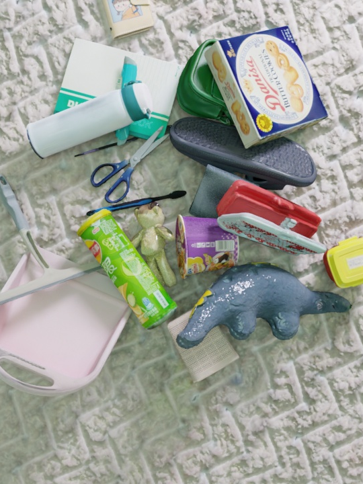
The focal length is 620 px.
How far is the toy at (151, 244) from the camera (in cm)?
111.1
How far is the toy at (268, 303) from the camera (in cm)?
106.0
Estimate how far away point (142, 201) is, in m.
1.13
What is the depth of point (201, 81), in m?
1.06
